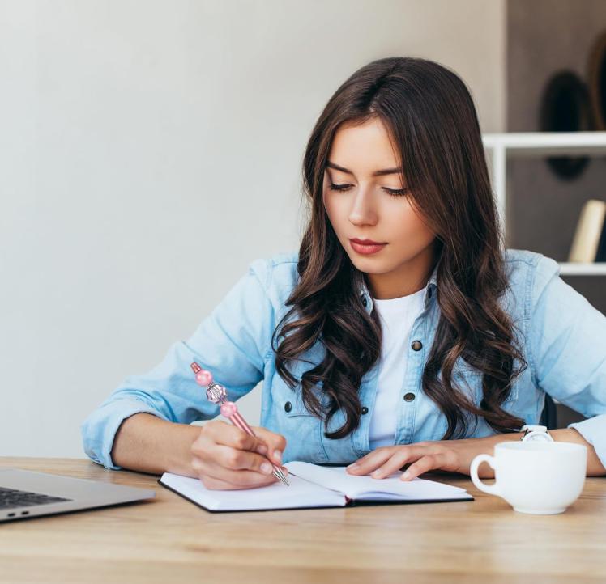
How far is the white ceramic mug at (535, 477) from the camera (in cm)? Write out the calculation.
Edges: (470, 476), (586, 476)
True size ≈ 12.8 cm
Apparent size = 586 − 470 = 116 px
Focal length ≈ 890 px
Distance from the camera = focal length × true size ÷ apparent size = 890 × 12.8 ÷ 116 = 98.2 cm
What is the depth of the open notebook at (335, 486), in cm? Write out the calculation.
Edges: (187, 500), (462, 488)
True size ≈ 32.9 cm
Apparent size = √((462 − 187)² + (500 − 488)²) = 275 px
Distance from the camera = focal length × true size ÷ apparent size = 890 × 32.9 ÷ 275 = 106.5 cm
